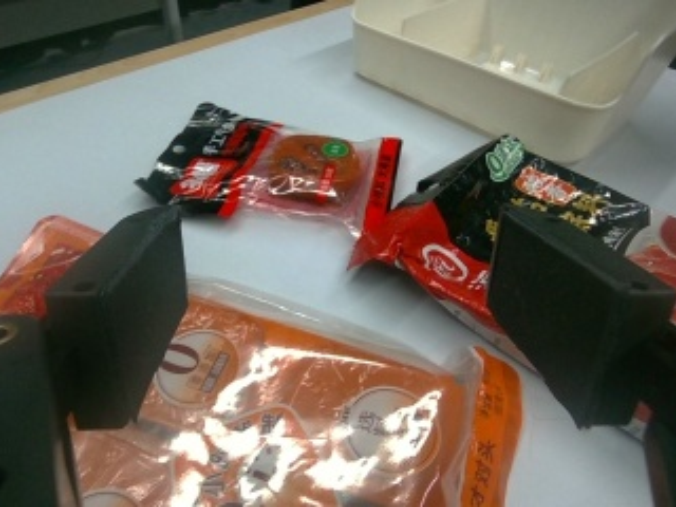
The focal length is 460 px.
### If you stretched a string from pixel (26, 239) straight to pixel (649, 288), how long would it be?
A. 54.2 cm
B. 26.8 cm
B

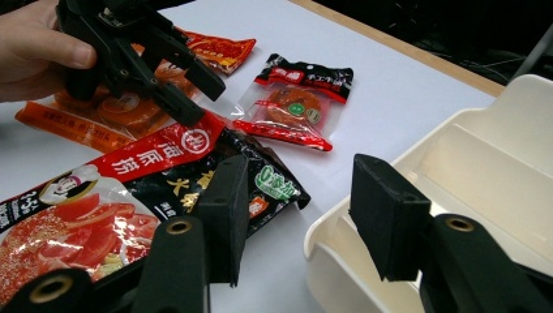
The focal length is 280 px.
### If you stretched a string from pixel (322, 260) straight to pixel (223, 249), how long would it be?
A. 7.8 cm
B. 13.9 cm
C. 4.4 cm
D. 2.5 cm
A

